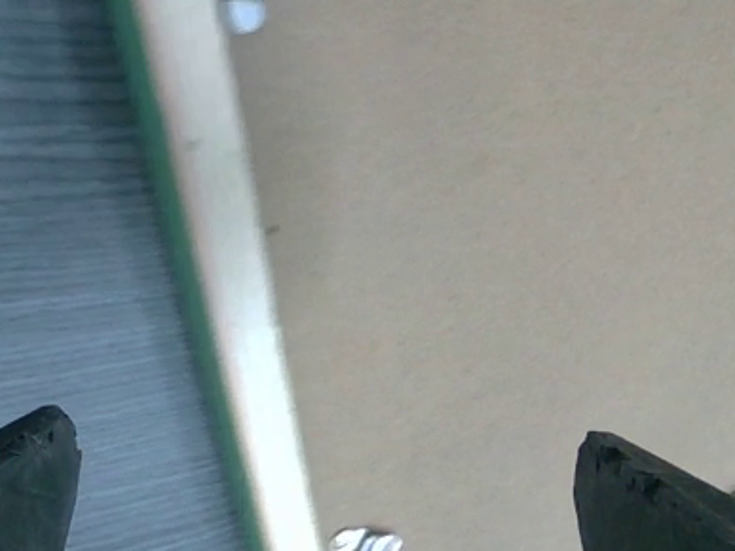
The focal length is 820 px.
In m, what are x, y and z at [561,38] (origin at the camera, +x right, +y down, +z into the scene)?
(0.052, -0.063, 0.226)

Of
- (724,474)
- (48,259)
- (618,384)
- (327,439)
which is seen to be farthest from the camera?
(724,474)

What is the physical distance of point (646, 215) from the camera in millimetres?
275

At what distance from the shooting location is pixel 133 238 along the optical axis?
0.607 feet

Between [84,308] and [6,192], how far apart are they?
0.103 ft

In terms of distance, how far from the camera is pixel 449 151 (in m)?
0.220

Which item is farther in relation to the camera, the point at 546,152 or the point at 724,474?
the point at 724,474

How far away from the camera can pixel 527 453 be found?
11.33 inches

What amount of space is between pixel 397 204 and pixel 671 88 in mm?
102

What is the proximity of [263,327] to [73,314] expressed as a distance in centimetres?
4.5

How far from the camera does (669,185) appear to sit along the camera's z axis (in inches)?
10.83

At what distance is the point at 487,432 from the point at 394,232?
88 millimetres

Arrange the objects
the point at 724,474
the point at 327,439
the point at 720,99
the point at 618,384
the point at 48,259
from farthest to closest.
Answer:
the point at 724,474, the point at 618,384, the point at 720,99, the point at 327,439, the point at 48,259

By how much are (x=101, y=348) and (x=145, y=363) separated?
1.2cm

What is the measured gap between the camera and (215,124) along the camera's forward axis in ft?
0.576

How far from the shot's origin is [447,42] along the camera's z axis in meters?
0.207

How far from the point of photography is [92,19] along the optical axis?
0.539ft

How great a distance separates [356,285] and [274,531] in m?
0.073

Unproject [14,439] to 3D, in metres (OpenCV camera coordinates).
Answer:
(-0.056, 0.026, 0.126)

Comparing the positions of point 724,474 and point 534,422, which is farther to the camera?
point 724,474

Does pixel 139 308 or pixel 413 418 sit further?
pixel 413 418

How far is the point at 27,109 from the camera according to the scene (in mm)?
164

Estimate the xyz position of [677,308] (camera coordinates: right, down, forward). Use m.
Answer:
(0.114, 0.013, 0.305)
